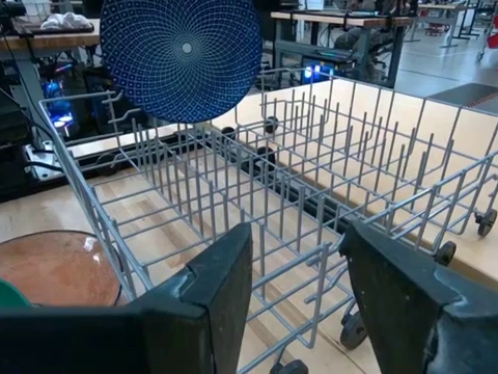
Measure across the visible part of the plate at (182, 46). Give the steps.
Physical span ≈ 21.7 cm
Edges: (105, 61), (259, 61)
Span in the image = 259 − 105 = 154 px
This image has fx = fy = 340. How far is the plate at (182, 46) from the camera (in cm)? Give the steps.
Distance = focal length × physical span / span in the image = 340 × 21.7 / 154 = 47.9 cm
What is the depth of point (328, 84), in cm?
132.3
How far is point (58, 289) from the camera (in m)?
0.379
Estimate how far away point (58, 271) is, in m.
0.400
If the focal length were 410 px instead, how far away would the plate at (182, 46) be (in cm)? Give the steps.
Distance = focal length × physical span / span in the image = 410 × 21.7 / 154 = 57.8 cm
